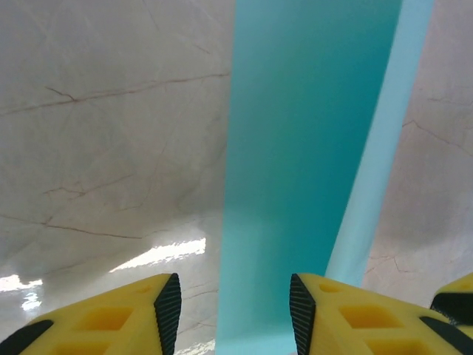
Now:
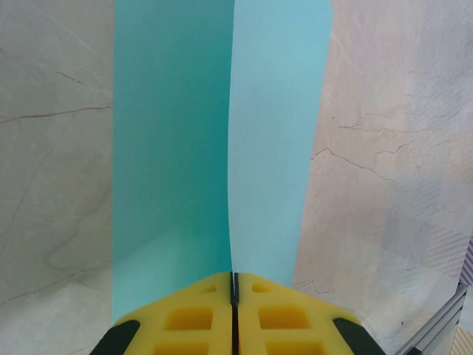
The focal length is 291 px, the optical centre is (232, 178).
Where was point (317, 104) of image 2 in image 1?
[405, 75]
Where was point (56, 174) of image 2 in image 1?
[188, 130]
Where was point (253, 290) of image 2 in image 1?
on the gripper
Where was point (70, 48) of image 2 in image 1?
[203, 24]
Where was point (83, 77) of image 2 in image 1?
[210, 48]
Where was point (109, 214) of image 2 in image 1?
[224, 169]
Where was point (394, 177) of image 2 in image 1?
out of view
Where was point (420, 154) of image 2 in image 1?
out of view
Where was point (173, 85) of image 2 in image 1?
[278, 55]
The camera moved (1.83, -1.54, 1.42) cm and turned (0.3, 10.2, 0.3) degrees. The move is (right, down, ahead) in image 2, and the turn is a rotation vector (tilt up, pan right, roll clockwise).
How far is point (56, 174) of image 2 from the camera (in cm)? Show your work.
Match in image 1: (188, 130)
Lens distortion: small
Corrected for the turn = (188, 130) rotated by (-0.3, -10.2, -0.3) degrees = (133, 130)
Parallax in x = 133 - 56 = 77 px
Pixels from centre = 133 - 232 = -99 px
Depth = (focal length * move right - pixels from centre * move ahead) / parallax = (291 * 1.83 - (-99) * 1.42) / 77 = (532.53 - (-140.58)) / 77 = 673.11 / 77 = 8.7 cm
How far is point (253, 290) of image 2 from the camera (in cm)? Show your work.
Match in image 1: it moves with the camera, so can't triangulate
Depth: about 7.7 cm
